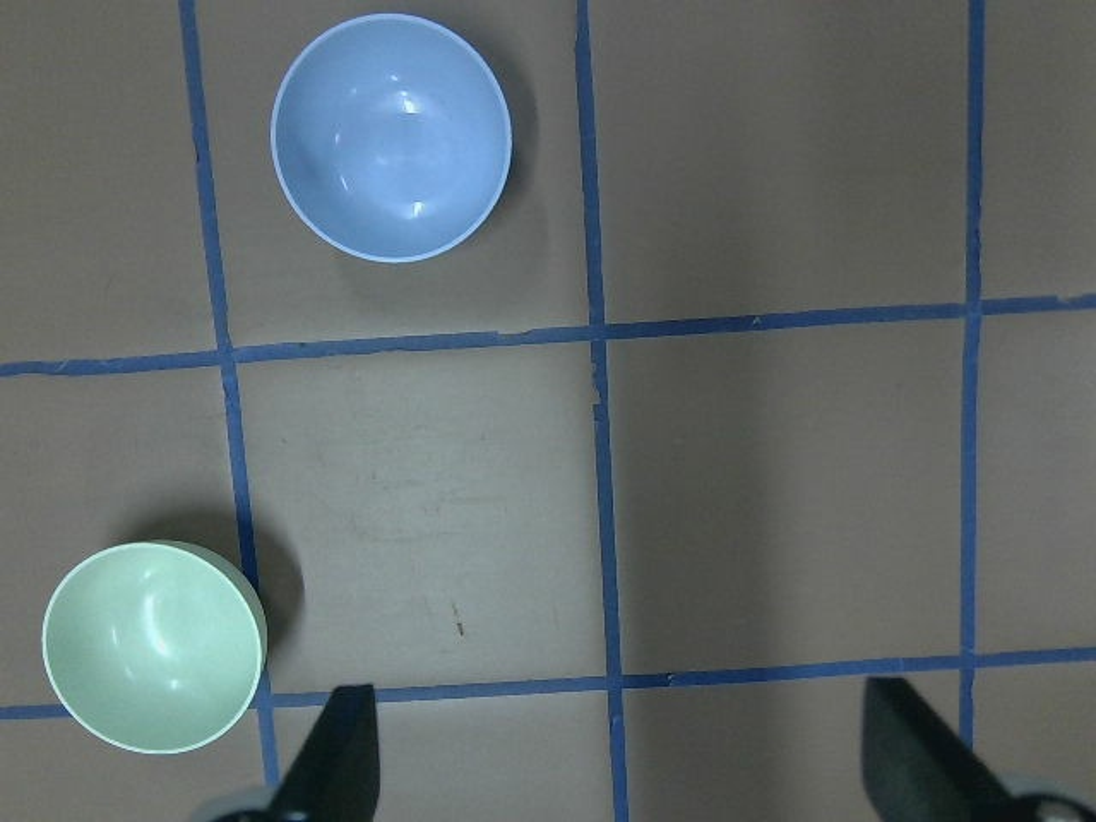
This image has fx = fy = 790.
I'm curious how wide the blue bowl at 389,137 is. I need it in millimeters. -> About 133 millimeters
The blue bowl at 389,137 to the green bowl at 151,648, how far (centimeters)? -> About 37 centimeters
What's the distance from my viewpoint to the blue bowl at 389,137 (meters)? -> About 0.49 meters
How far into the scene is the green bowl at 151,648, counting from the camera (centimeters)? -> About 53 centimeters
